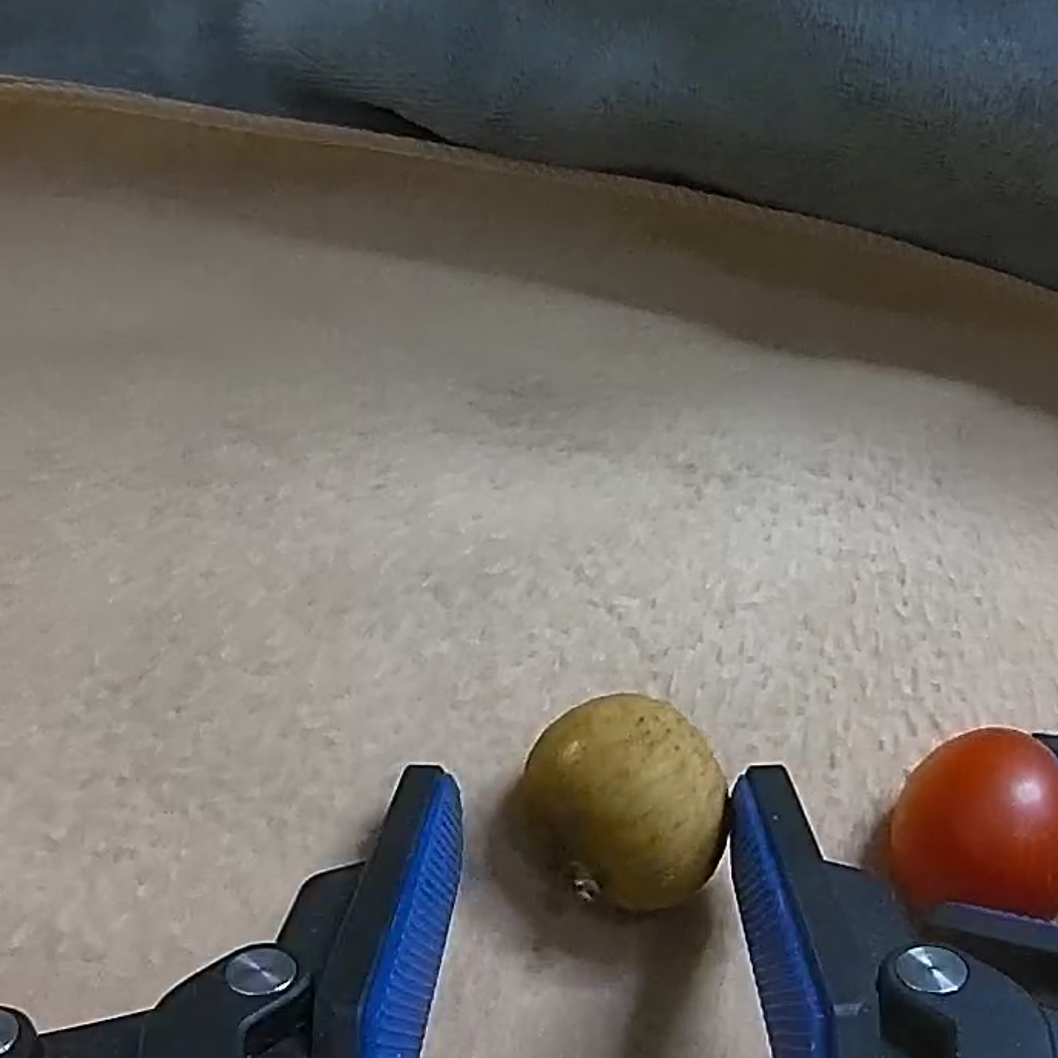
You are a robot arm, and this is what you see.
The brown fruit at (624, 822) width? Report lengths in centimetres. Answer: 2.9 centimeters
How far is the tan blanket at (2, 482) from where the picture was taken? Report lengths in centimetres. Answer: Somewhere near 12.7 centimeters.
What's the distance between the brown fruit at (624, 822) and the tan blanket at (2, 482)? Report lengths in centimetres. Answer: It's about 10.8 centimeters.
